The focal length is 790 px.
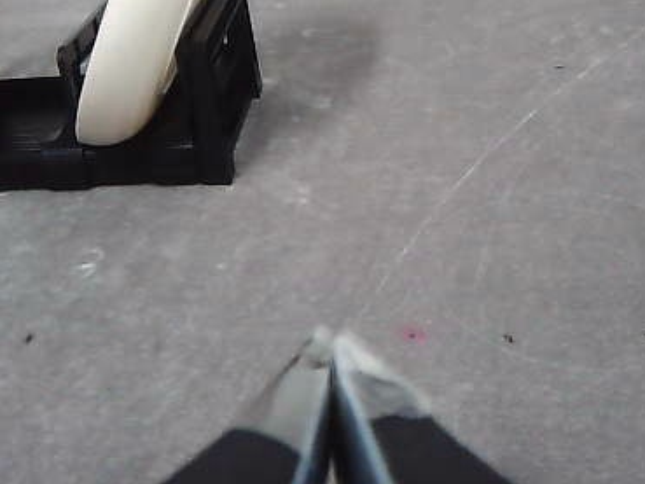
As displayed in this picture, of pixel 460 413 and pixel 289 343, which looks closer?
pixel 460 413

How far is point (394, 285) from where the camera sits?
335mm

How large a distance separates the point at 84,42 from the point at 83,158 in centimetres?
6.2

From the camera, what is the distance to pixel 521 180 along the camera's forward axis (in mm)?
389

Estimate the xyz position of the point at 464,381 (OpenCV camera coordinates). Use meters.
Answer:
(0.051, 0.051, 0.288)

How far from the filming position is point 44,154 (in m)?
0.422

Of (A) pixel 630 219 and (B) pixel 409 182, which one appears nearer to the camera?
(A) pixel 630 219

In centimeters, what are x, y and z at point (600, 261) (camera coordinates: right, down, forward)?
(11.7, 0.8, 33.2)

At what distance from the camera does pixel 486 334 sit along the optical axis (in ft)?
1.001

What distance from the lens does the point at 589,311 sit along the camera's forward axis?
30.9 centimetres

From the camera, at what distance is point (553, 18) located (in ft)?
1.806

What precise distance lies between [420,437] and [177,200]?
33.0cm

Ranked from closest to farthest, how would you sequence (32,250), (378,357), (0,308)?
(378,357), (0,308), (32,250)

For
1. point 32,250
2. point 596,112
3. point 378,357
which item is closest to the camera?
point 378,357

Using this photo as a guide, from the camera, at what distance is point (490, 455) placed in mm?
261

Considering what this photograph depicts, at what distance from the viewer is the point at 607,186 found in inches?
14.81

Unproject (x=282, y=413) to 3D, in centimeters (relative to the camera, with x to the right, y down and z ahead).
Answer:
(-0.5, 2.2, 10.1)

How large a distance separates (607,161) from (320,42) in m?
0.248

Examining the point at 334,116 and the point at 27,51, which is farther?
the point at 27,51

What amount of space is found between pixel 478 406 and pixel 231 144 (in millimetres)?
215

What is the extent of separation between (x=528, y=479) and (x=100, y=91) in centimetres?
23.9

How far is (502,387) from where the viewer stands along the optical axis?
28.4 centimetres

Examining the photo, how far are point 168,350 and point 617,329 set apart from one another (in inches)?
6.89
